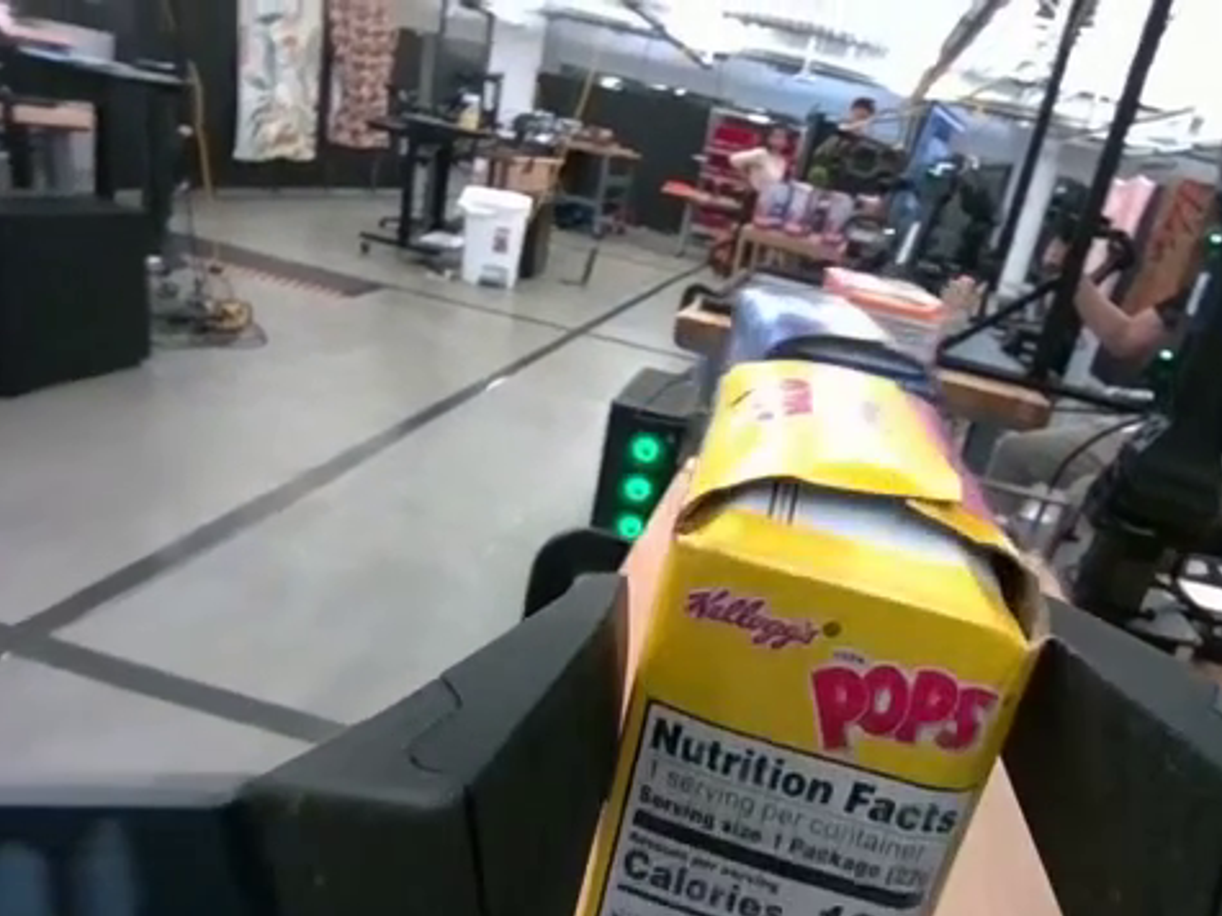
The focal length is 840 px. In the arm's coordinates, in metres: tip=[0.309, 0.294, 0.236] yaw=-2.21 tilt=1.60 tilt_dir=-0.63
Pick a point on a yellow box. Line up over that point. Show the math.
Yellow box: pixel (837, 659)
Where the gripper would land: (813, 615)
Offset right in the picture ≈ -0.001 m
Offset up in the picture ≈ -0.026 m
Picture right, in the arm's axes = (cos(yaw), sin(yaw)) = (cos(-2.21), sin(-2.21)) = (-0.597, -0.803)
Picture up, in the arm's axes = (-sin(yaw), cos(yaw)) = (0.803, -0.597)
Move = offset right * picture right + offset up * picture up = -0.001 * (-0.597, -0.803) + (-0.026) * (0.803, -0.597) = (-0.020, 0.016) m
New position = tip + move = (0.309, 0.294) + (-0.020, 0.016) = (0.289, 0.310) m
Length of the move = sqrt((-0.020)^2 + 0.016^2) = 0.026 m
Lined up before moving (within 0.02 m)? 0.026 >= 0.02, so no
